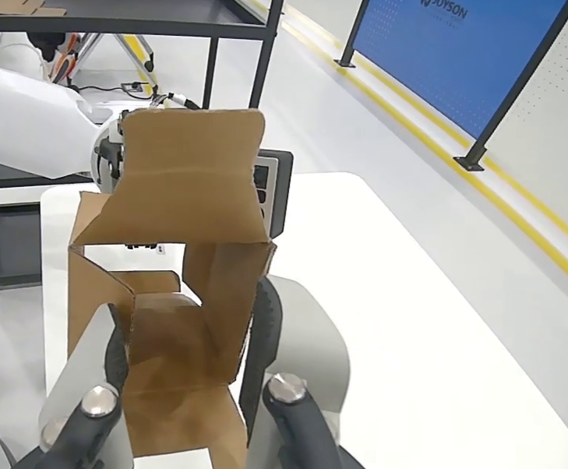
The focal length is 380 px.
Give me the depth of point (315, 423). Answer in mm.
75 millimetres
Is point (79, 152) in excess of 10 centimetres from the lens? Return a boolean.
True
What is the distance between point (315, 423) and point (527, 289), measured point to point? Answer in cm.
200.5 centimetres
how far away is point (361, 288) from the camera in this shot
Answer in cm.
58.2 centimetres
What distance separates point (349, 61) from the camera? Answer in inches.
121.9 inches
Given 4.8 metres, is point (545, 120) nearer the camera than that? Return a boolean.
True
